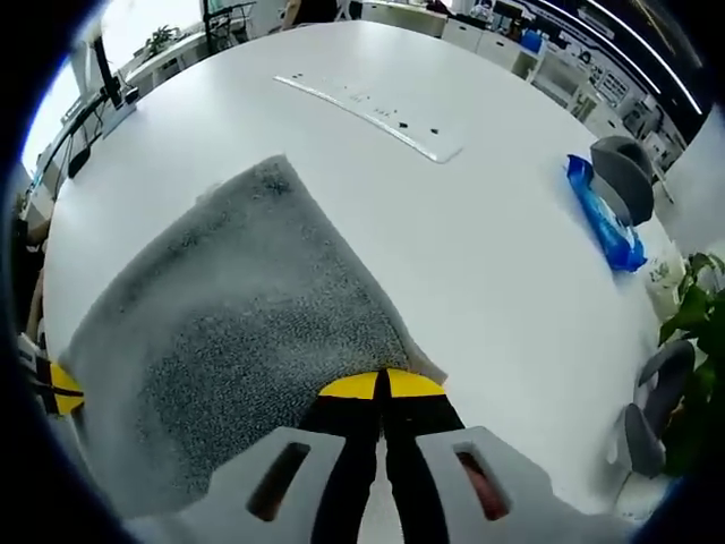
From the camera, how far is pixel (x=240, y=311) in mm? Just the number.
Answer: 113
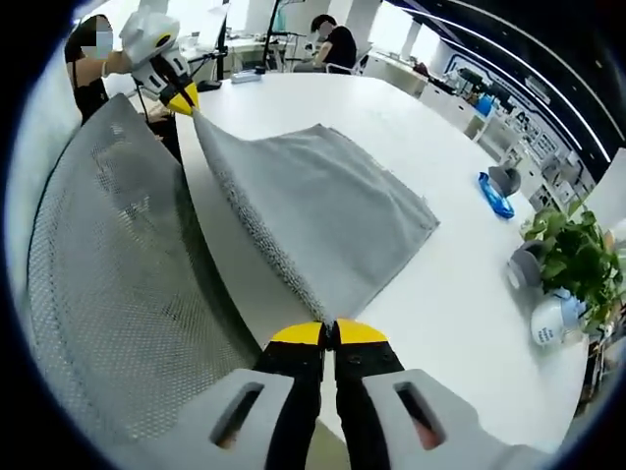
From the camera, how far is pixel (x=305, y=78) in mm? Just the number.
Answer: 713
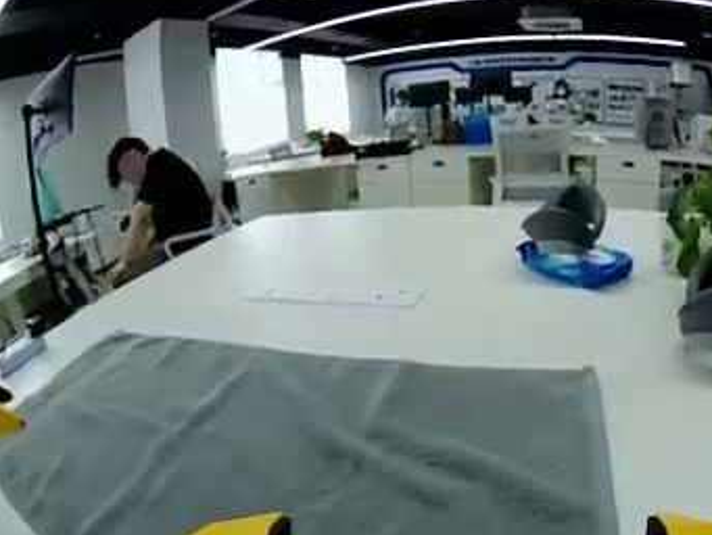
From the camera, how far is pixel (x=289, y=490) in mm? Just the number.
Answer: 292
